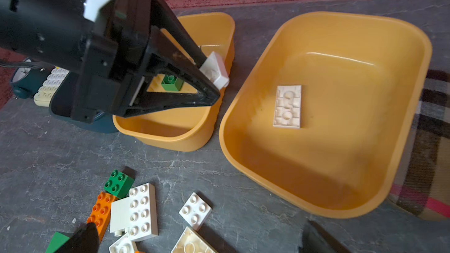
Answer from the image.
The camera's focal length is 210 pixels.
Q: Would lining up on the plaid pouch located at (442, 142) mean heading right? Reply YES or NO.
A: YES
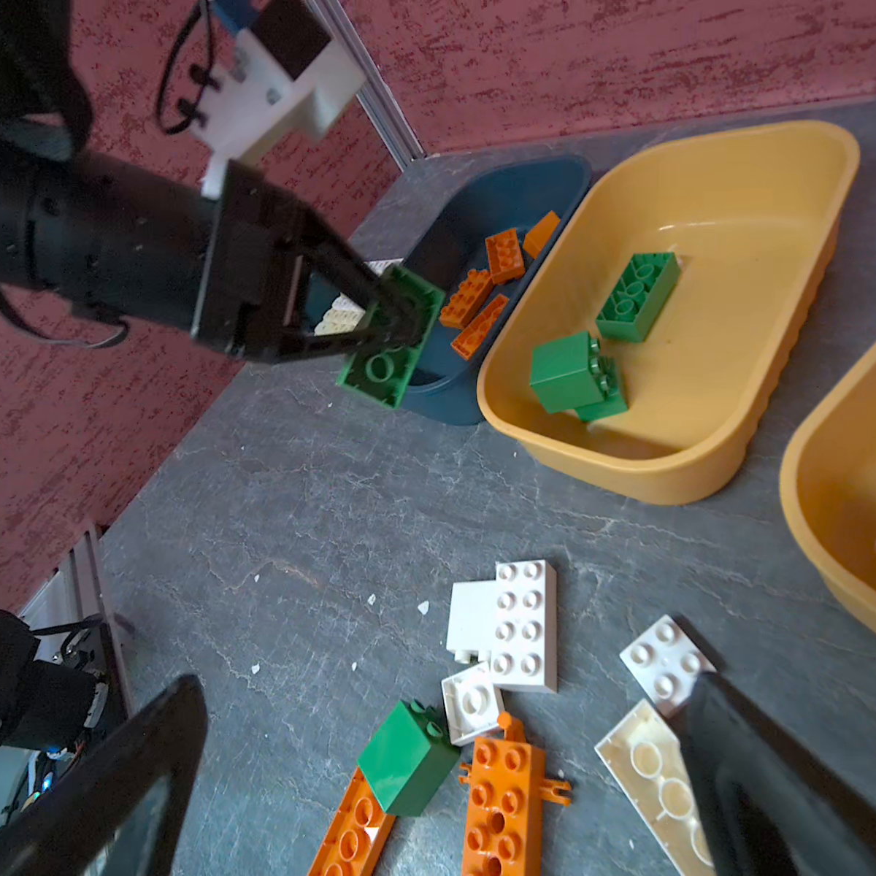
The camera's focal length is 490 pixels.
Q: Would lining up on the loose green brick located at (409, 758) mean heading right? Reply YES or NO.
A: NO
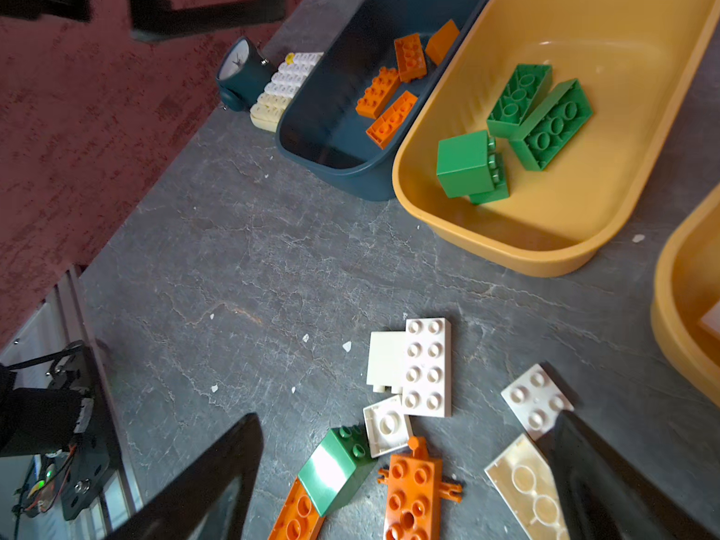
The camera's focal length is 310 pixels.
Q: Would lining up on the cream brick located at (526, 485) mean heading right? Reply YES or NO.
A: YES
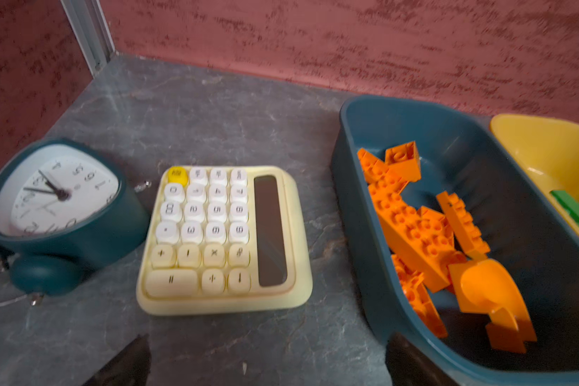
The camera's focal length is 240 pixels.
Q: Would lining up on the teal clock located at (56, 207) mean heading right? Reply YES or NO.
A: NO
